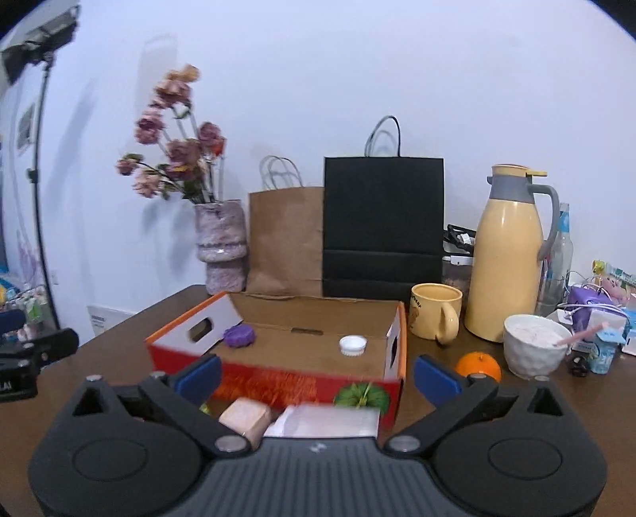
What's the camera depth reading for the spot at pixel 566,267? Roughly is fine. 0.54 m
What's the camera depth reading for the spot at pixel 403,82? Roughly is fine. 0.57 m
What's the camera depth reading for the spot at pixel 68,298? Roughly is fine. 1.17 m
What's the camera depth reading for the spot at pixel 270,313? Roughly is fine. 0.55 m
